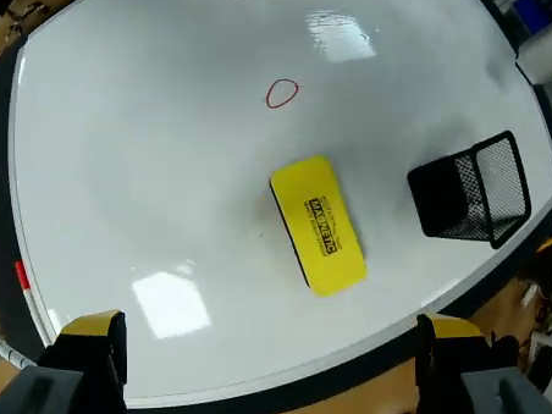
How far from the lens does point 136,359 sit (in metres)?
0.206

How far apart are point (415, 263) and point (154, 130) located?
0.292 meters

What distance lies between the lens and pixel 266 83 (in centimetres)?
23.0

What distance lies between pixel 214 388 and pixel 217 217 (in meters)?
0.179

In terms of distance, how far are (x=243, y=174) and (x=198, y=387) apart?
0.223 meters

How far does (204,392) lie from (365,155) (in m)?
0.292

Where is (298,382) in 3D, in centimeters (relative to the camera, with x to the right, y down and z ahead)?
(2.4, 18.1, 22.0)

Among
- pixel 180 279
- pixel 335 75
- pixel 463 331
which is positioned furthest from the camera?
pixel 335 75

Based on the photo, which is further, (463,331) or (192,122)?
(192,122)

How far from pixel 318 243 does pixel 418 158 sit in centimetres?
14.8

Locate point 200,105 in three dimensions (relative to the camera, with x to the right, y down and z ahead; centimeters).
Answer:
(-7.1, -9.6, 22.4)

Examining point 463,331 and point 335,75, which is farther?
point 335,75

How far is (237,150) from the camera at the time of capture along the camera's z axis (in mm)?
225

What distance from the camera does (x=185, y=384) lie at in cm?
20.9

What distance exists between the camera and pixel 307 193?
0.200 m

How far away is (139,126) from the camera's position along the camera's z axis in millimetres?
218

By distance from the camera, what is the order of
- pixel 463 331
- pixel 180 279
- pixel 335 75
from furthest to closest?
pixel 335 75 > pixel 180 279 > pixel 463 331

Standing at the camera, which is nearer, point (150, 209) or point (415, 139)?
point (150, 209)

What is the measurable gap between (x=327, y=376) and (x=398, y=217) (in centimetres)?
17.9

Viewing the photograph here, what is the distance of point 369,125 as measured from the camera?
23.6 cm

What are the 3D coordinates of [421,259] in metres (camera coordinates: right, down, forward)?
(0.152, 0.055, 0.234)

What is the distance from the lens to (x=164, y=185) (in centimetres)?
21.8

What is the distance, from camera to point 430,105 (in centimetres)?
24.5
